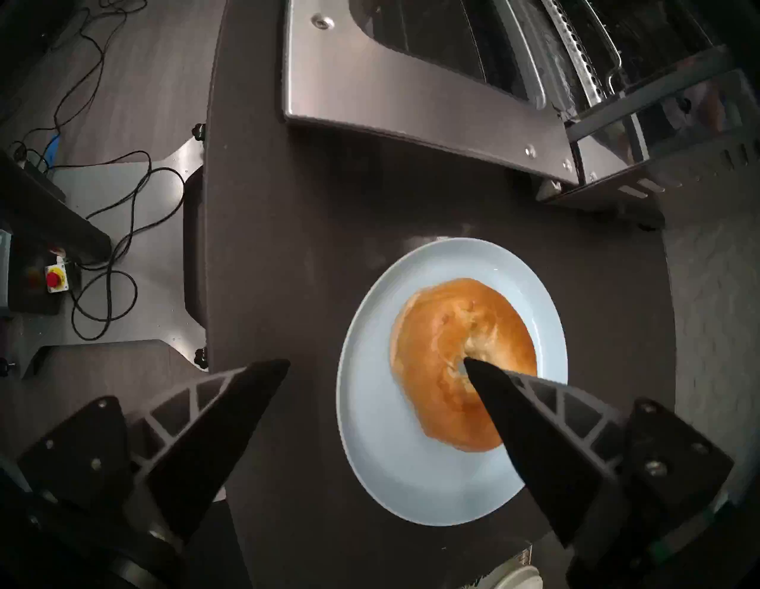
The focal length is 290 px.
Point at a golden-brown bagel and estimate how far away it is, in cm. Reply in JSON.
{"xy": [455, 320], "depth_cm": 15.3}
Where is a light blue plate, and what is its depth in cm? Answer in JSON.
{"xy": [431, 483], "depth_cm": 17.5}
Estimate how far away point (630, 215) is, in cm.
23.3
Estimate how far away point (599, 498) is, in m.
0.048
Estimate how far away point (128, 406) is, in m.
0.747
